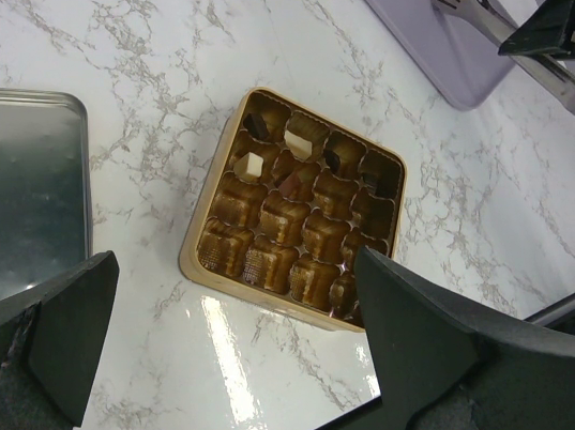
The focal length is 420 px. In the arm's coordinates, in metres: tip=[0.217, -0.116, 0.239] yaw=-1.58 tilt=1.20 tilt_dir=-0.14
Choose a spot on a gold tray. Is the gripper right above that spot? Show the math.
Gold tray: at (267, 246)
Spot straight below the gripper: (148, 306)
Gap right in the picture ≈ 0.101 m
Gap up in the picture ≈ 0.054 m
Picture right, in the arm's axes = (cos(yaw), sin(yaw)) = (cos(-1.58), sin(-1.58)) = (-0.009, -1.000)
Picture up, in the arm's axes = (-sin(yaw), cos(yaw)) = (1.000, -0.009)
Move = gap right × picture right + gap up × picture up = 0.101 × (-0.009, -1.000) + 0.054 × (1.000, -0.009) = (0.053, -0.101) m
New position = tip + move = (0.217, -0.116) + (0.053, -0.101) = (0.270, -0.217) m
Distance to move = √(0.053² + (-0.101)²) = 0.114 m
Lined up (within 0.02 m)? 0.114 ≥ 0.02, so no
